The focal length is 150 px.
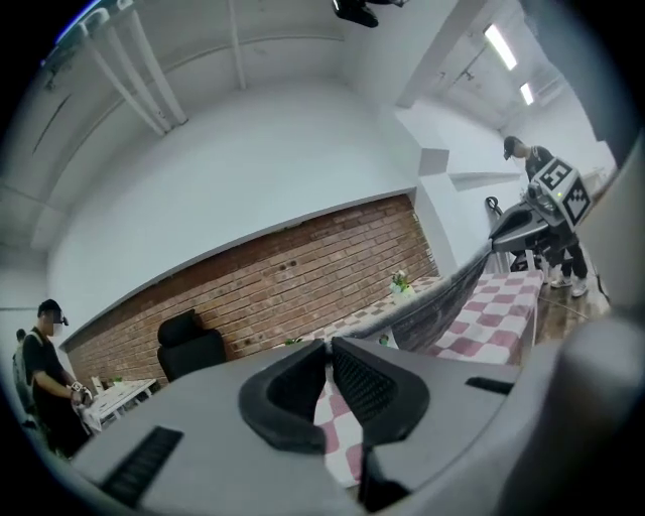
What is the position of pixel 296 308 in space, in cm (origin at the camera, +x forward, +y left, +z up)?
(91.0, 18.0, -29.6)

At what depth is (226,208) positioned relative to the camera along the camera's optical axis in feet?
2.554

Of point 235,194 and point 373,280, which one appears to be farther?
point 373,280

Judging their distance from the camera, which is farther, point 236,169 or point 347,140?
point 347,140

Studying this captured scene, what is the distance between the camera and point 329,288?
959 mm

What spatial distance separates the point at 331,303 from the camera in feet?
3.112

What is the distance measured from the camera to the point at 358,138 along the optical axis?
99.8 cm

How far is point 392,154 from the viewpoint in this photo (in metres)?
1.036

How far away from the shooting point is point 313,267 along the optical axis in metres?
0.961

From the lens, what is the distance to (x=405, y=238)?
110.3 centimetres

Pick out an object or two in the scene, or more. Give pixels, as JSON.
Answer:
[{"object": "checked cloth", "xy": [338, 428]}]

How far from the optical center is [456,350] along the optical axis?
30.0cm

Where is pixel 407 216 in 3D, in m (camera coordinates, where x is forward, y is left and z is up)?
(1.134, -0.670, 0.371)

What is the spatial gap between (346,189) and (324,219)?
242 mm

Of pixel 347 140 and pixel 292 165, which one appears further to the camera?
pixel 347 140

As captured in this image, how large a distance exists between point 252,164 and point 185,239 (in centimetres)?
62.5

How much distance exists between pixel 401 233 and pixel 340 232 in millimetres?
499

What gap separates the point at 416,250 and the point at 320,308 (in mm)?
866
